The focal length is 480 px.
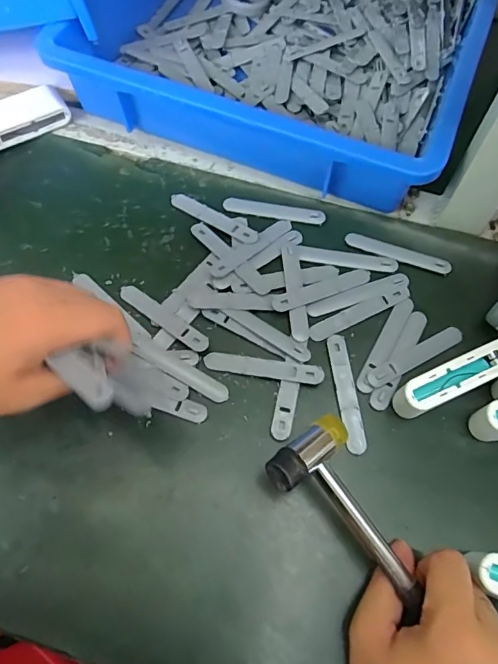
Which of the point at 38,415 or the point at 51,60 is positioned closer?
the point at 38,415

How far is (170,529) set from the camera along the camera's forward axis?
339mm

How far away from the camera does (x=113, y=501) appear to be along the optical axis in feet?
1.139

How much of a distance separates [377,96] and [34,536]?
0.490 m

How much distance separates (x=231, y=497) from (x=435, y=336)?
0.696ft

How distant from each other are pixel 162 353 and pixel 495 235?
32.4 cm

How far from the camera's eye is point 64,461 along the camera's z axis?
1.171 ft

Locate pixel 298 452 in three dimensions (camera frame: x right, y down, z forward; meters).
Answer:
(0.032, 0.078, 0.310)

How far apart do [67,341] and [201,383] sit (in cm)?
12.2

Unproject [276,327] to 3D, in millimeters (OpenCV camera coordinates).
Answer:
(23, -4, 399)

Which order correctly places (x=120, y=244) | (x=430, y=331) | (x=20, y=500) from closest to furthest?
(x=20, y=500), (x=430, y=331), (x=120, y=244)

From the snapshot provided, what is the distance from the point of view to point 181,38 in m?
0.529

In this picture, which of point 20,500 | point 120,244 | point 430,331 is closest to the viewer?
point 20,500

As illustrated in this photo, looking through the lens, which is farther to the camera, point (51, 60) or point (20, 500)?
point (51, 60)

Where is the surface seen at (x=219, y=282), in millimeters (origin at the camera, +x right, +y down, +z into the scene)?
(-25, -43, 412)

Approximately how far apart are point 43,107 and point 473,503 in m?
0.524

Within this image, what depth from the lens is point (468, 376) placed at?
0.346 meters

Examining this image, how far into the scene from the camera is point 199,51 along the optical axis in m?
0.530

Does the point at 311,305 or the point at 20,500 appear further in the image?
the point at 311,305

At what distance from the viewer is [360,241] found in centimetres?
44.0

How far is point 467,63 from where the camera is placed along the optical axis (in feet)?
1.419

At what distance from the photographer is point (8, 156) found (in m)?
0.487

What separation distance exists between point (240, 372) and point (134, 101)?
27.0 cm
